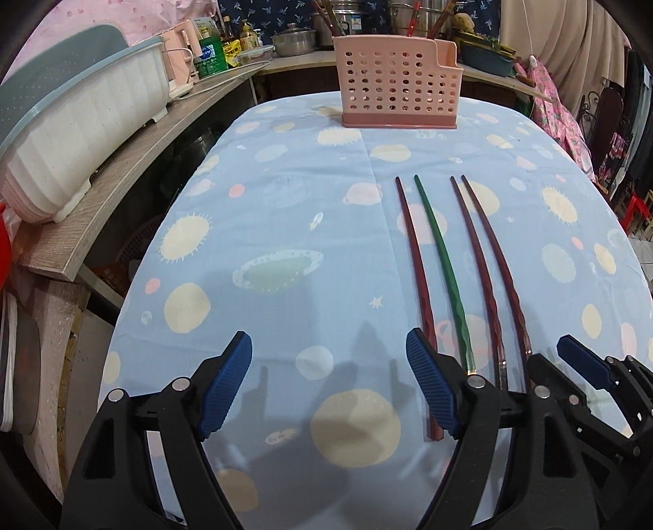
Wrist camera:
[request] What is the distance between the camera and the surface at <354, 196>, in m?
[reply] about 0.240 metres
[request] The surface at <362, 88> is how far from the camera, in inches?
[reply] about 11.3 inches
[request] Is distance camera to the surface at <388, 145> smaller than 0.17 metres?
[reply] no
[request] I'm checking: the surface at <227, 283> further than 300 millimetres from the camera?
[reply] no
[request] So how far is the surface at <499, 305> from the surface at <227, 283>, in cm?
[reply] about 21.9 centimetres
